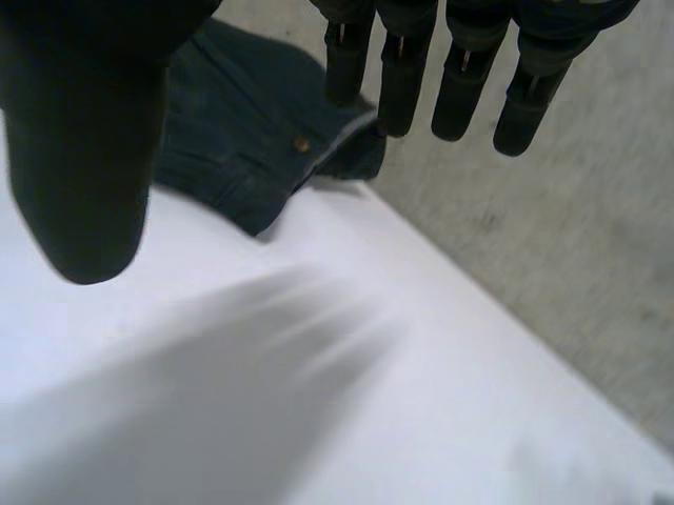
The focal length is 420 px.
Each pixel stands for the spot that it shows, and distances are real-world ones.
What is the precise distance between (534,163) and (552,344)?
227 mm

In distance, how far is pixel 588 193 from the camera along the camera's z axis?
478mm

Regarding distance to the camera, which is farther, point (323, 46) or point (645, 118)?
point (323, 46)

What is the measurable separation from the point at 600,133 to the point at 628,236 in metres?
0.121

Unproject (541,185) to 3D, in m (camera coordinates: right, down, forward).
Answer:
(0.253, -0.077, 0.501)

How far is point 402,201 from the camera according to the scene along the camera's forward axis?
589mm

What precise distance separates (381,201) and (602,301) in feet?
0.983

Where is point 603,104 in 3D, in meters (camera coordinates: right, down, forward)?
(0.302, -0.162, 0.459)

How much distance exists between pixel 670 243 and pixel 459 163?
0.247 metres

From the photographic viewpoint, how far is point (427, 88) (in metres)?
0.551

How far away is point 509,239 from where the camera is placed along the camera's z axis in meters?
0.527

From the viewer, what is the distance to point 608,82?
45.4cm

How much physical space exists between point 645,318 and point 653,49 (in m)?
0.291

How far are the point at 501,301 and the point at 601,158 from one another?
205mm

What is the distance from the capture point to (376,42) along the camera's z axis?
57.5 cm

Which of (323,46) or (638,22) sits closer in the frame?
(638,22)

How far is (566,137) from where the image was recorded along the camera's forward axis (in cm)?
48.1

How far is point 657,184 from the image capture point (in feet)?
1.461

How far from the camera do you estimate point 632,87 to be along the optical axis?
444mm

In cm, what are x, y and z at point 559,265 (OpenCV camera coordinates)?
(27.6, 2.0, 50.3)
